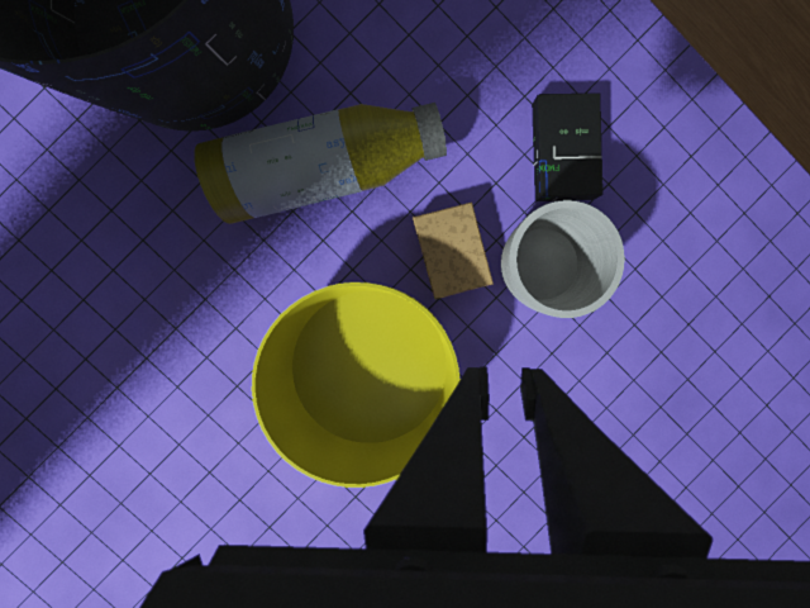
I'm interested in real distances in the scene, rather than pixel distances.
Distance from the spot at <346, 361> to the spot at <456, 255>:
9.6 cm
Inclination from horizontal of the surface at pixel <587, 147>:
0°
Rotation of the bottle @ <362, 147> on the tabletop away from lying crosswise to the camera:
15°
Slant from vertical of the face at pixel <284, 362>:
6°
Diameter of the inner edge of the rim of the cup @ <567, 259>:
5.3 cm
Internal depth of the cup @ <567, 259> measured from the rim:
5.2 cm
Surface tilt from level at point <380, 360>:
0°
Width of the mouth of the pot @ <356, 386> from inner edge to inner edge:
10.3 cm
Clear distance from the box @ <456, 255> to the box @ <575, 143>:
4.2 cm
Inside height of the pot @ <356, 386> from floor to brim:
5.5 cm
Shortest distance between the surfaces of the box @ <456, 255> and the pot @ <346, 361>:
0.7 cm
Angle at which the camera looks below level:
86°
